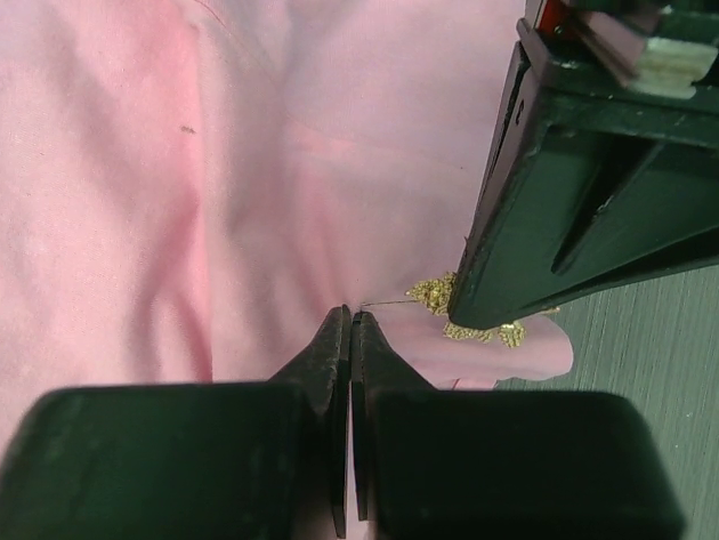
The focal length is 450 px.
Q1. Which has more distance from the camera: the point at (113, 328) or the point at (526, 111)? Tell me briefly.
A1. the point at (113, 328)

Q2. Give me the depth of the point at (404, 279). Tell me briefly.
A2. Somewhere near 18.7 centimetres.

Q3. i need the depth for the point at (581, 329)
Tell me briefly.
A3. Somewhere near 24.0 centimetres.

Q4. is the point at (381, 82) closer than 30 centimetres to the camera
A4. Yep.

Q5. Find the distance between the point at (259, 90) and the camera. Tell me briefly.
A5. Around 16.6 centimetres.

